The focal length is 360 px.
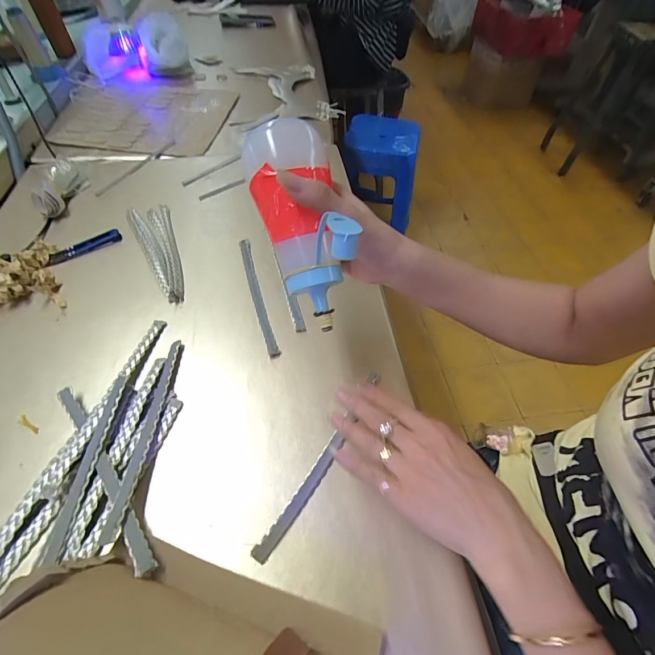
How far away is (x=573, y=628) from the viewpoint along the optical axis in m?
0.201

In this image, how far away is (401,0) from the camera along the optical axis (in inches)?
46.98

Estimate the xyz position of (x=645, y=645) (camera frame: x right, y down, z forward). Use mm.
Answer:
(194, 194, 220)

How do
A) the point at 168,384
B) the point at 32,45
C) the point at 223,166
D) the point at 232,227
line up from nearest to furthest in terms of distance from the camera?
the point at 168,384
the point at 232,227
the point at 223,166
the point at 32,45

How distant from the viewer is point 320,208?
0.852 feet

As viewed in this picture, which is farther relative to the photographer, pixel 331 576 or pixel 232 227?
pixel 232 227

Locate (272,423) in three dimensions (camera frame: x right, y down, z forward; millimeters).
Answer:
(-52, 92, 341)

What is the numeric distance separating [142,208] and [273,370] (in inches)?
13.61

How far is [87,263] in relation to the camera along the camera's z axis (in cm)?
46.4

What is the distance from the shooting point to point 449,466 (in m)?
0.257

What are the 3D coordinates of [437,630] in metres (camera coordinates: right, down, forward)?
(0.078, 0.214, 0.254)

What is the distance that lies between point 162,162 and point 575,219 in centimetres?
185.0

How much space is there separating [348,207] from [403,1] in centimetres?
138.7

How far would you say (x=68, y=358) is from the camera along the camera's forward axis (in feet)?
1.254

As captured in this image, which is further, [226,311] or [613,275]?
[226,311]

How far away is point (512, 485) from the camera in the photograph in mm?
344

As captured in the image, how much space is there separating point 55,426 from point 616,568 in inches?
18.11

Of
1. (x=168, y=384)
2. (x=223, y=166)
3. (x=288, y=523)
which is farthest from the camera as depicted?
(x=223, y=166)

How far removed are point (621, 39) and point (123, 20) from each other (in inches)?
83.65

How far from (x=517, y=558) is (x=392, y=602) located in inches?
3.81

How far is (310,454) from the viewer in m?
0.327

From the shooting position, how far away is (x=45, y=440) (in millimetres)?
326

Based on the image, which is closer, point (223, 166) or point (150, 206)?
point (150, 206)
